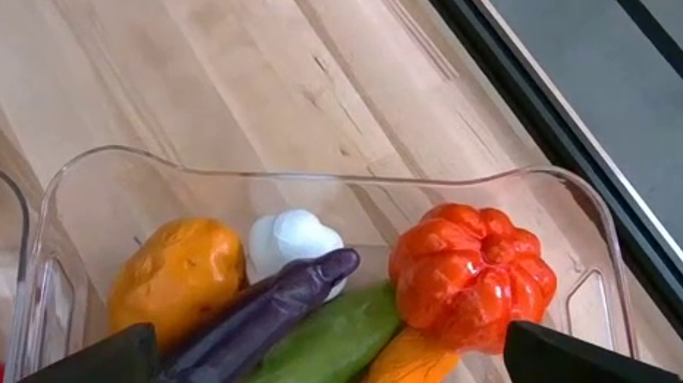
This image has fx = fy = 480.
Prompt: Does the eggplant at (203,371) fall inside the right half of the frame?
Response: no

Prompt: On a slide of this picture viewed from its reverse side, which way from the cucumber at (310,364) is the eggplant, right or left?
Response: right

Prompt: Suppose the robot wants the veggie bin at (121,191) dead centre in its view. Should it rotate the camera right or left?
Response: left

